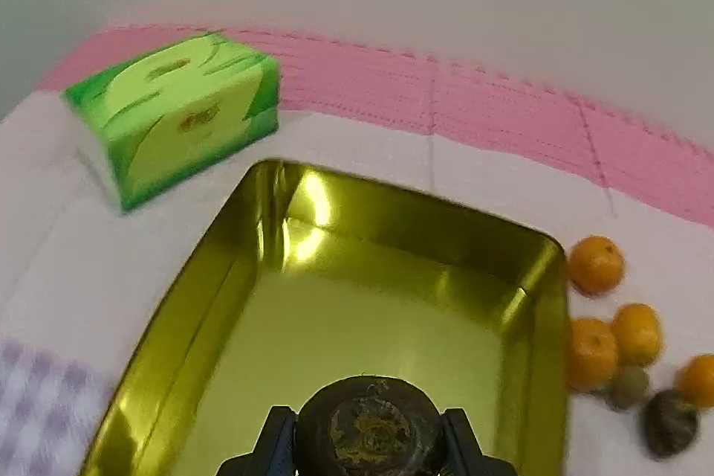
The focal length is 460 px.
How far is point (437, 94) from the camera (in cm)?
38.2
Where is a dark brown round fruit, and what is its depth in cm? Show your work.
Position in the image: (369, 446)
Edge pixels: (294, 446), (444, 446)
Size in pixels = 444 - 294 = 150 px
True size ≈ 3.6 cm
Distance = focal length * true size / size in pixels = 460 * 3.6 / 150 = 11.0 cm
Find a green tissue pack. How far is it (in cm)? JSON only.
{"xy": [171, 111], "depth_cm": 24.3}
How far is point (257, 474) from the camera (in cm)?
8.8
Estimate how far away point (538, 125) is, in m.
0.378
